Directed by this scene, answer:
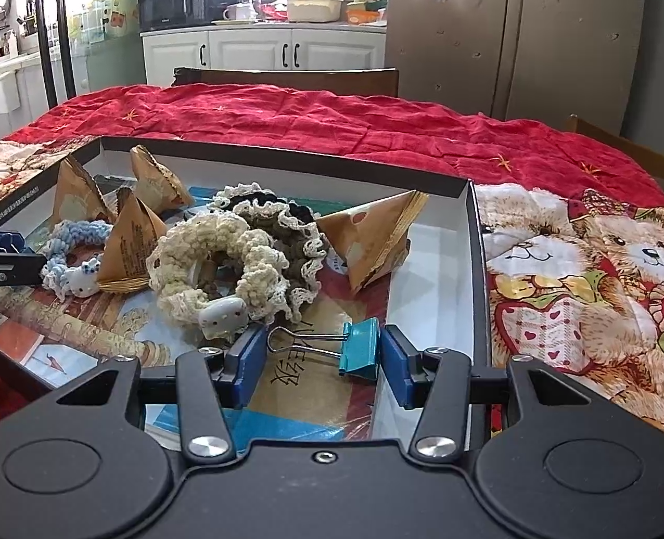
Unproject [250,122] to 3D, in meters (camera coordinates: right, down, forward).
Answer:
(-0.092, -0.164, 0.408)

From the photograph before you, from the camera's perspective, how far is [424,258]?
9.06 inches

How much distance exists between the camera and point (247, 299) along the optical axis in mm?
165

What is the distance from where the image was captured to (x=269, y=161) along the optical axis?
27.2 cm

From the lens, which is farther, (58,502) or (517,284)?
(517,284)

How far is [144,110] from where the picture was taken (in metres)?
0.456

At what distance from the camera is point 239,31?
5.072 feet

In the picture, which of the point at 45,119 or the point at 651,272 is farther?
the point at 45,119

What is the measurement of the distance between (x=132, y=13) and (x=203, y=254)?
2.325 m

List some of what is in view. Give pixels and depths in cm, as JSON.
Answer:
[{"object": "cream scrunchie", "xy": [217, 266], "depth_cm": 19.2}, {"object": "dark scrunchie", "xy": [290, 235], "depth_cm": 19.7}, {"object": "teal binder clip", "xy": [360, 349], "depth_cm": 16.0}, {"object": "fridge", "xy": [514, 16], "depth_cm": 95.6}, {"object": "blue crochet scrunchie", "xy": [72, 251], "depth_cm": 21.0}, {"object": "black-rimmed shallow box", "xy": [477, 277], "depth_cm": 17.6}]

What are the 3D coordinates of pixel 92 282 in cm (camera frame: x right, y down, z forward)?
(-13.3, 1.0, 18.7)

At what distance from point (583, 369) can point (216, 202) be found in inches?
8.81

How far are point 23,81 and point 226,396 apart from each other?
2.967m

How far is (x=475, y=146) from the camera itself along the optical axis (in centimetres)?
38.5

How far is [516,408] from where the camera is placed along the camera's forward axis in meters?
0.069

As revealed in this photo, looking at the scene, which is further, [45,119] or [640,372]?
[45,119]

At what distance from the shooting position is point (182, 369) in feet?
0.277

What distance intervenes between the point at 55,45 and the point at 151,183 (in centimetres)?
188.1
